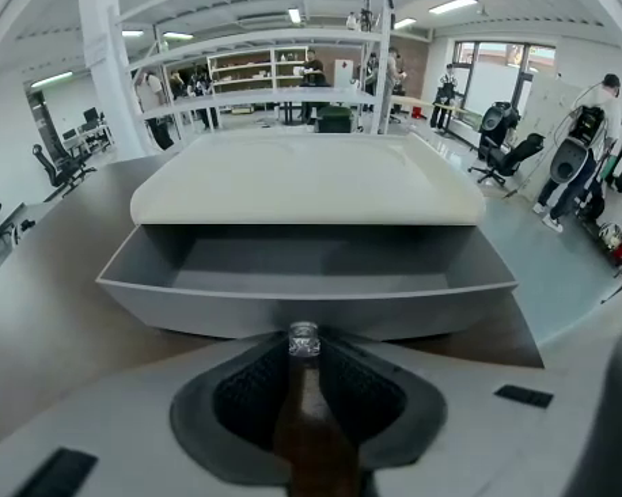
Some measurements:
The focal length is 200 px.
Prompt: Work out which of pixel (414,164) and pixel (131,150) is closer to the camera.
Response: pixel (414,164)

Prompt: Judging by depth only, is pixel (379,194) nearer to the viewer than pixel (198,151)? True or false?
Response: True.

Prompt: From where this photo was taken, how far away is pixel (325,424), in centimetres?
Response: 10.2

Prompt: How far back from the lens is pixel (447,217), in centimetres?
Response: 11.6

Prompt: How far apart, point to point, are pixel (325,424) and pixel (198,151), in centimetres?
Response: 24.6

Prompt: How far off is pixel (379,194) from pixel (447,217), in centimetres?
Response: 4.6

